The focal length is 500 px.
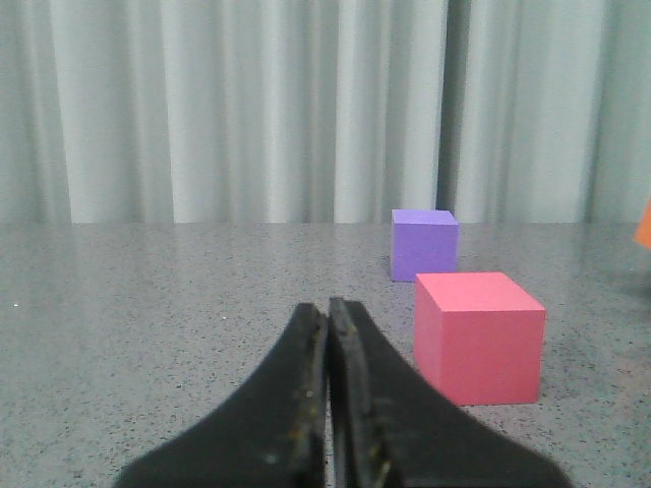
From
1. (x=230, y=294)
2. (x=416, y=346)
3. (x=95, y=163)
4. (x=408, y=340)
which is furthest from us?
(x=95, y=163)

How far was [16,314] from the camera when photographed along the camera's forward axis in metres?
0.421

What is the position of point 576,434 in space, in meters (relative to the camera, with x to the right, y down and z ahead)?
(0.135, 0.115, 0.272)

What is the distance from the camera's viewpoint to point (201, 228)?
69.4cm

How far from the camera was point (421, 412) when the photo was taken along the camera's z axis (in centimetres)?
6.9

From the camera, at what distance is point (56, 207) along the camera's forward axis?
73.1 centimetres

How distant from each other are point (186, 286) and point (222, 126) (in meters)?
0.306

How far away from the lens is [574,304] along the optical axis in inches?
17.27

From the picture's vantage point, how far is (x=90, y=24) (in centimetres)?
66.2

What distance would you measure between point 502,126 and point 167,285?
50.3 centimetres

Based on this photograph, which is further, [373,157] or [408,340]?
[373,157]

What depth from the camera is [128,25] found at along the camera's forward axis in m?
0.688

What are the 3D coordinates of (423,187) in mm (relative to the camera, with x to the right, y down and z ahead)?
(139, -48, 711)

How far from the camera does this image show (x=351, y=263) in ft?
1.788

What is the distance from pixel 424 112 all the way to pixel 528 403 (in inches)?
18.37

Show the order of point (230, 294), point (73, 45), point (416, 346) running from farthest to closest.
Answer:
point (73, 45) → point (230, 294) → point (416, 346)

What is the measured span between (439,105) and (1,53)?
59.5 centimetres

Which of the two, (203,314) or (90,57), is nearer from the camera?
(203,314)

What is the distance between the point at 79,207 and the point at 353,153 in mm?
390

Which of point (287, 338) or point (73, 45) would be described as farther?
point (73, 45)

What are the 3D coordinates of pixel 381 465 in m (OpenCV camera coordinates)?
(0.007, 0.029, 0.061)

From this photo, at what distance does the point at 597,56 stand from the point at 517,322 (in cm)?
52.7

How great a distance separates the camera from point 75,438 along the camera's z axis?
269mm
